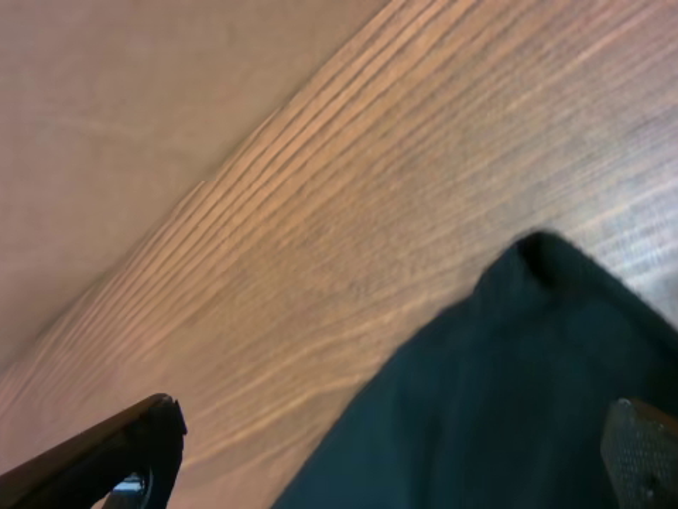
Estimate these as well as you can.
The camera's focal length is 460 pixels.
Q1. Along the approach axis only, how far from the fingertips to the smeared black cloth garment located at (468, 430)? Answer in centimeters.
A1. 6.1

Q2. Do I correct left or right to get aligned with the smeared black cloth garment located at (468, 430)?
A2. right

